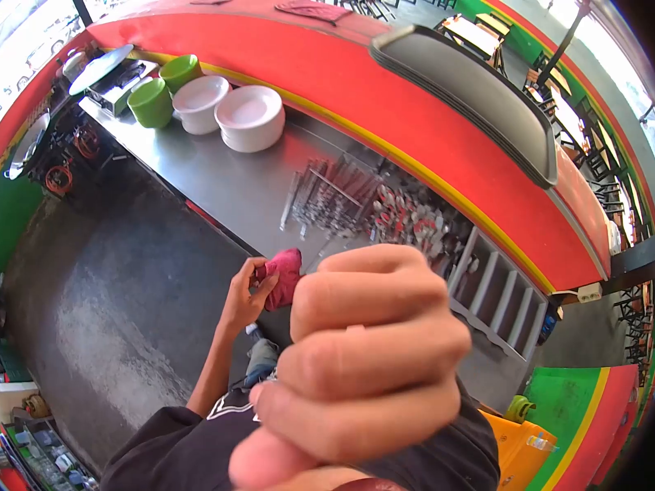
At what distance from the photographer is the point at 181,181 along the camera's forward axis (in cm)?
85.0

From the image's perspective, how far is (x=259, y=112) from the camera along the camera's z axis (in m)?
0.738

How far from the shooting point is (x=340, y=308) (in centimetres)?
7.0

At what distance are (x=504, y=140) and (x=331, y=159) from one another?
1.885 ft

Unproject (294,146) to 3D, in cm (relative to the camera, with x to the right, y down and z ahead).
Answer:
(-11.9, -36.9, 88.1)

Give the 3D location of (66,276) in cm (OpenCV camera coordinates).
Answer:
(-222.4, 27.6, 124.9)

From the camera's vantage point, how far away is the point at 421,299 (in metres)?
0.078

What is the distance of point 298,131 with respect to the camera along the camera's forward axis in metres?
0.925

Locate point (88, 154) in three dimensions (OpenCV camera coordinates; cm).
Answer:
(-189.4, -75.5, 121.3)

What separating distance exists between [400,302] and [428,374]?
0.082 ft

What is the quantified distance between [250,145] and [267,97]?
19.7 centimetres

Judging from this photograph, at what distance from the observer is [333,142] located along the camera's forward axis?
2.893 ft

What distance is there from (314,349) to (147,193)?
2.084m

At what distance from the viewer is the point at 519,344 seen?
654 mm

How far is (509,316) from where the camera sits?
670mm

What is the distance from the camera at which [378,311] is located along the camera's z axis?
73 millimetres
